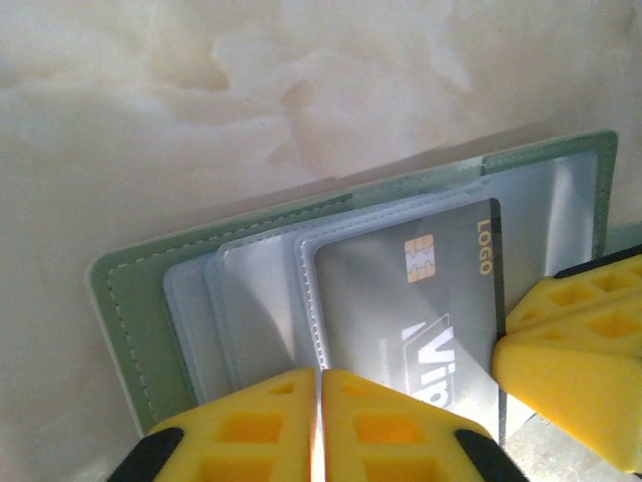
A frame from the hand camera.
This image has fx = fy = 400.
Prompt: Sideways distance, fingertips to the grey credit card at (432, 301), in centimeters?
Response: For the grey credit card at (432, 301): 3 centimeters right.

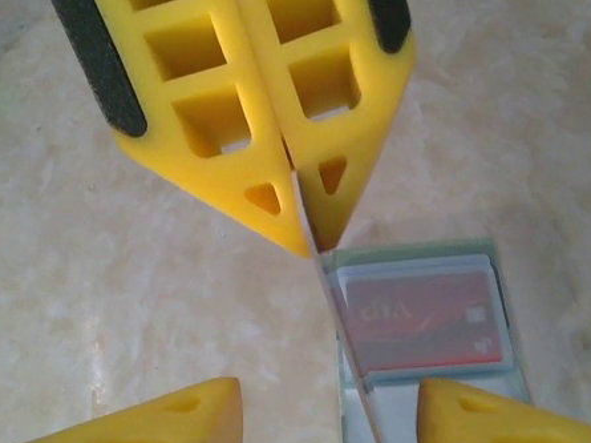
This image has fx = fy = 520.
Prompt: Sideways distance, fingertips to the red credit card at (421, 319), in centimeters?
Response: For the red credit card at (421, 319): 5 centimeters right.

